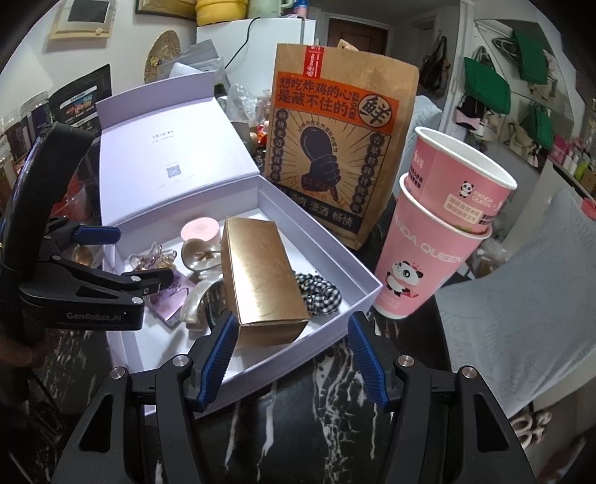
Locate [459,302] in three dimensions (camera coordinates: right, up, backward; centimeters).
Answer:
(48.4, -14.2, -53.3)

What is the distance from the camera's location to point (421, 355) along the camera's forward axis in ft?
0.635

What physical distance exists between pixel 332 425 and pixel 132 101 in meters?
0.515

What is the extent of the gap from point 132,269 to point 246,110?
36.8cm

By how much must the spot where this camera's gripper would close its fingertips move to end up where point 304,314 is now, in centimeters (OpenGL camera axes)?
(0.6, -0.1, -1.0)

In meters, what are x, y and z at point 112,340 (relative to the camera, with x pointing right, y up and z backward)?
(-0.145, -0.069, -0.131)

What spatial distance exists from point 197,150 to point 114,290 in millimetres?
250

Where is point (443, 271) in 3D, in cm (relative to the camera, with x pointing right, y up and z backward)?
(11.8, -1.4, -15.3)

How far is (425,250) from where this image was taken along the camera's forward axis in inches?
5.78

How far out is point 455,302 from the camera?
53.8 centimetres

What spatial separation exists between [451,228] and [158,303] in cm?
25.5

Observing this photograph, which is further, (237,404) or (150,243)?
(150,243)

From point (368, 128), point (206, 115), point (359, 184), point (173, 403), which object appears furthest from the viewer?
point (206, 115)

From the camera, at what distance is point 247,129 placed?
34.8cm

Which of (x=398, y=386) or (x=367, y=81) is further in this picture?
(x=367, y=81)

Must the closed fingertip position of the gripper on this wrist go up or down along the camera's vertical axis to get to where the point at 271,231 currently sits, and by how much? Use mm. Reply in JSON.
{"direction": "up", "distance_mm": 55}

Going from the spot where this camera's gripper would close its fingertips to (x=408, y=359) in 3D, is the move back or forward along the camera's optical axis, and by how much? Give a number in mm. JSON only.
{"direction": "back", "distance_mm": 55}

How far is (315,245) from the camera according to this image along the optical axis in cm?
24.7

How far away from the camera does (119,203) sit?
224mm

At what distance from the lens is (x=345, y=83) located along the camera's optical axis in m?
0.174

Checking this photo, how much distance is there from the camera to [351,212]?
0.262 m

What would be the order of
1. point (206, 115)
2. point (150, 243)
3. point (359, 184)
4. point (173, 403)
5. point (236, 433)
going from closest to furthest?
point (173, 403) → point (236, 433) → point (359, 184) → point (150, 243) → point (206, 115)

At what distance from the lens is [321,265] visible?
0.249 m

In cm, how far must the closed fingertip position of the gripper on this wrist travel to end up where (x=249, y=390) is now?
8.5

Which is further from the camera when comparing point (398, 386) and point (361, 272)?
point (361, 272)

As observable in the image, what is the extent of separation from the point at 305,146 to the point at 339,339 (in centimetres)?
21.2

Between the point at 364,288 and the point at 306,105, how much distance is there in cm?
20.0
